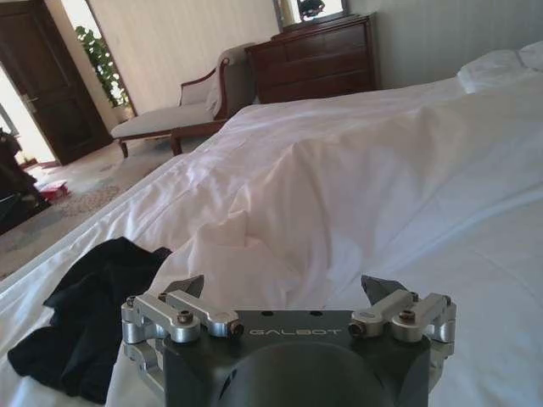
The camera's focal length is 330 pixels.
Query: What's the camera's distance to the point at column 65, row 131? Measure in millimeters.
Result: 4619 mm.
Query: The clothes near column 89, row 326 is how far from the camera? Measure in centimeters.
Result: 51.0 cm.
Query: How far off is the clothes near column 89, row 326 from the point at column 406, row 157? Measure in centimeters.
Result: 52.3 cm.
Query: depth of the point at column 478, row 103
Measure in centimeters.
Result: 45.3 cm.
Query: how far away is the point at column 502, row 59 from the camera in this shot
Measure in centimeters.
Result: 130.5 cm.
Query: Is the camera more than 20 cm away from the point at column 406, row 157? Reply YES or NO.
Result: YES.
